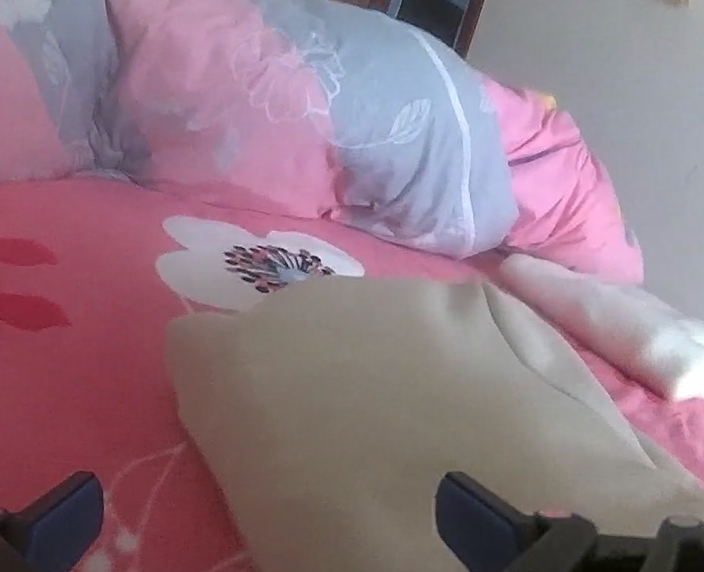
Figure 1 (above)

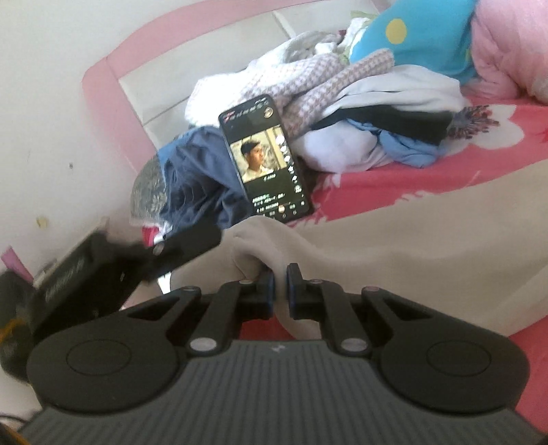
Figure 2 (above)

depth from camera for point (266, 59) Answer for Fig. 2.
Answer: 64.2 cm or so.
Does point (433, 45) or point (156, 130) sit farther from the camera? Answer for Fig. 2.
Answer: I'd go with point (156, 130).
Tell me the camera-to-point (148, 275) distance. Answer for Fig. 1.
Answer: Roughly 41.2 cm.
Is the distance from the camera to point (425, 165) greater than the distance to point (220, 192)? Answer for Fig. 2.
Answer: No.
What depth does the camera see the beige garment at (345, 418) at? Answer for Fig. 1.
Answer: Somewhere near 22.1 cm.
